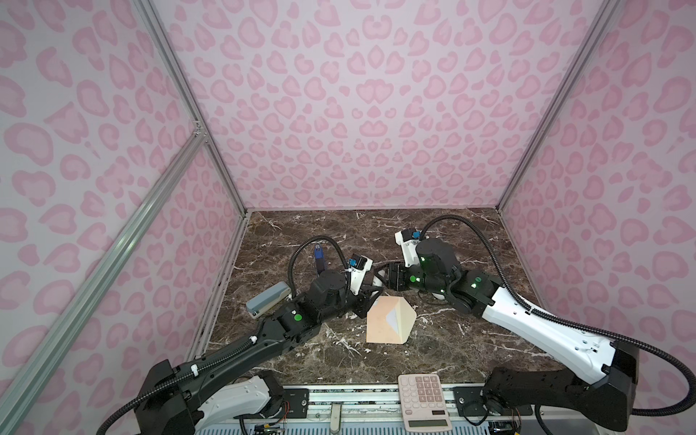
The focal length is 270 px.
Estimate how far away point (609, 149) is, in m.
0.740
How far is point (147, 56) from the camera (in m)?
0.732
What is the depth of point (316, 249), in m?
1.051
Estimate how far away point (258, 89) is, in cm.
87.9
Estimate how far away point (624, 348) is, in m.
0.411
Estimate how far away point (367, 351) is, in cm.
84.0
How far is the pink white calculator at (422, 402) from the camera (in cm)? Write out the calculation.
Real span ≈ 11.8 cm
Edge pixels: (401, 405), (444, 400)
Span in the image = √((444 - 401)² + (405 - 400)²) = 43 px
Distance = focal length × real span / span in the image = 270 × 11.8 / 43 = 74.1 cm
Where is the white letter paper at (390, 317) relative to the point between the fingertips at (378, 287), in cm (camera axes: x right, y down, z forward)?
5.4, 13.9, 17.8
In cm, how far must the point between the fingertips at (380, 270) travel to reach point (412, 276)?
12.5
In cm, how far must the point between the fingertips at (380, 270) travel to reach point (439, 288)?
19.3
